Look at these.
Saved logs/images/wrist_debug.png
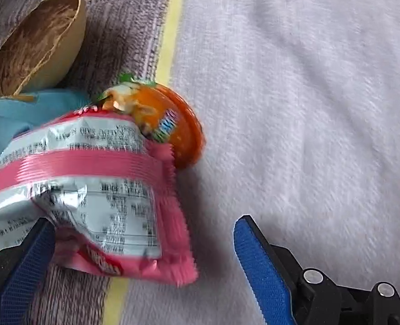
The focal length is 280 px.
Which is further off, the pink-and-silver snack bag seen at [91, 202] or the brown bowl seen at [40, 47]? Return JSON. {"result": "brown bowl"}
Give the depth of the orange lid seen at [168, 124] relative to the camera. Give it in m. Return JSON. {"result_m": 0.140}
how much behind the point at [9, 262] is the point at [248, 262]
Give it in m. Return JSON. {"result_m": 0.032}
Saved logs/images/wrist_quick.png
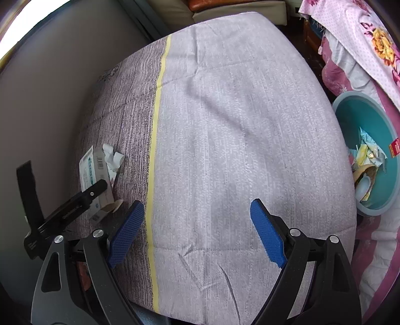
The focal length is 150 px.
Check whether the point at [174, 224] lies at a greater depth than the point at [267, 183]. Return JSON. {"result": true}
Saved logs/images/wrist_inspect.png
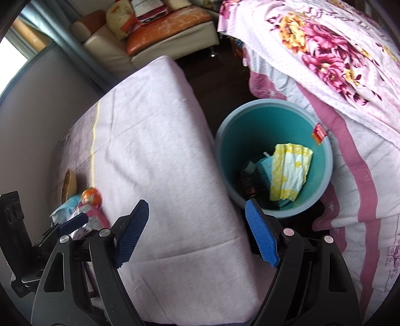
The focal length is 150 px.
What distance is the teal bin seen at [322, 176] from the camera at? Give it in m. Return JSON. {"result_m": 0.212}
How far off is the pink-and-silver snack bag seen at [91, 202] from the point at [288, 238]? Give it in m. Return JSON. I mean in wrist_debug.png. {"result_m": 0.094}
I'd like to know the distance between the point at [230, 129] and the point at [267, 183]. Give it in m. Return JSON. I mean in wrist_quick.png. {"result_m": 0.076}
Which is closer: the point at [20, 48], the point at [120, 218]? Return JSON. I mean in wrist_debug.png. {"result": "point at [120, 218]"}
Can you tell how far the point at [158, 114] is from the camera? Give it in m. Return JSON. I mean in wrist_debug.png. {"result_m": 0.140}
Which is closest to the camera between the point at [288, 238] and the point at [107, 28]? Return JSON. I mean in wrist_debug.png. {"result": "point at [288, 238]"}
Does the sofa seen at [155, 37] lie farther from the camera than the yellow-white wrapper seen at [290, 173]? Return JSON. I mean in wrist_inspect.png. {"result": true}
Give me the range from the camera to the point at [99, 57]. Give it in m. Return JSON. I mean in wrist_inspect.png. {"result_m": 0.696}
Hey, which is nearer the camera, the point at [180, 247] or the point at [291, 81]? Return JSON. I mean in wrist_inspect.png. {"result": "point at [180, 247]"}
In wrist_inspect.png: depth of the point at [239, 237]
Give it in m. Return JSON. {"result_m": 0.176}
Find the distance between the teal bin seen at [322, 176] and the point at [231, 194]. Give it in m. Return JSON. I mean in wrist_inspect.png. {"result_m": 0.179}
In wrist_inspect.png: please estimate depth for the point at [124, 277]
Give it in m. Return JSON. {"result_m": 0.192}
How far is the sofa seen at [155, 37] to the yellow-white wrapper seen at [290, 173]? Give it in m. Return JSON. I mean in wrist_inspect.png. {"result_m": 1.068}
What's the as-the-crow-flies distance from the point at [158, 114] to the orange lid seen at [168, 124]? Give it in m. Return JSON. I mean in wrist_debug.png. {"result_m": 0.007}
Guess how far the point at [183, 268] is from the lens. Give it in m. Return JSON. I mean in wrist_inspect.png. {"result_m": 0.176}
